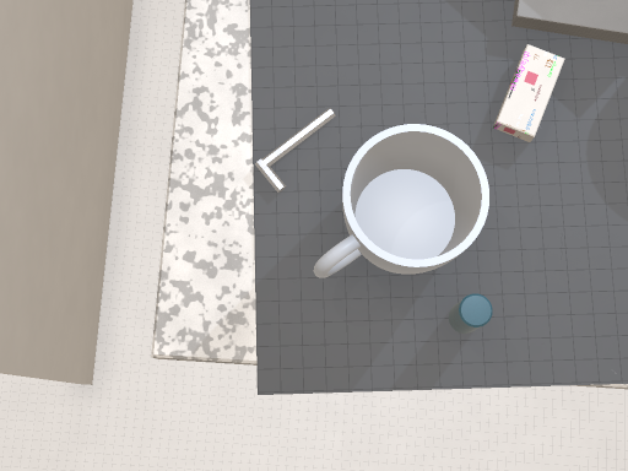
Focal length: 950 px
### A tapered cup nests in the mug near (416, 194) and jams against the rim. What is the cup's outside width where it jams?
84 millimeters

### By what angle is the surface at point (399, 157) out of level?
83°

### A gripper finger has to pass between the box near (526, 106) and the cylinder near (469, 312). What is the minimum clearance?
128 millimeters

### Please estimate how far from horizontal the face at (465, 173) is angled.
87°

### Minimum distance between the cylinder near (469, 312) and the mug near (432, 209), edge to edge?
25 millimeters

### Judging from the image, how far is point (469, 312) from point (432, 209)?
92 millimeters

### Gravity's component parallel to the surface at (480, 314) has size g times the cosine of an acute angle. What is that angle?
90°

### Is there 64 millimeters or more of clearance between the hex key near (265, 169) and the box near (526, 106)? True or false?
true

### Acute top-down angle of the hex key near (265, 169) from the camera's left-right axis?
39°

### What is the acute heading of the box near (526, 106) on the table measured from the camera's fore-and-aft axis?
22°

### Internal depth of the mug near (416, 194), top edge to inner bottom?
72 millimeters

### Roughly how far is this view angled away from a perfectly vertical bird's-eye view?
11°

